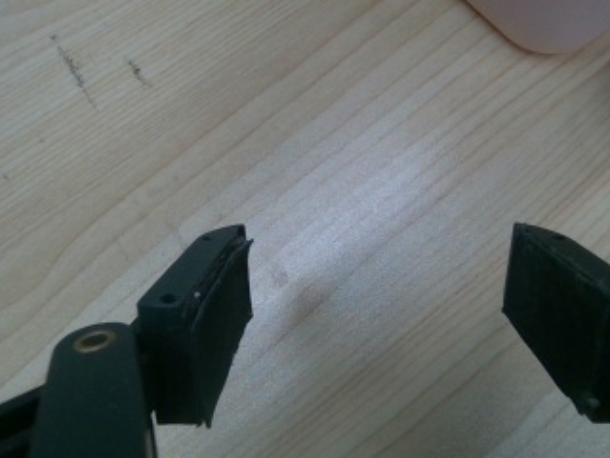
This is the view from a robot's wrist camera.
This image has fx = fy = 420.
The distance from the camera to the surface at 357,392 is 0.129 meters.
Measured from the camera, the surface at 63,71 is 0.174 meters away.
The straight-line distance between the surface at 435,382 and the surface at 63,71 is 0.184 meters.
Between the surface at 243,249 and the surface at 201,159, the more distant from the lens is the surface at 201,159.
The surface at 243,249 and the surface at 50,308 are 0.099 meters apart.
The surface at 50,308 is at a depth of 0.152 meters.
Of the surface at 128,94 and the surface at 435,382, the one with the larger depth is the surface at 128,94.
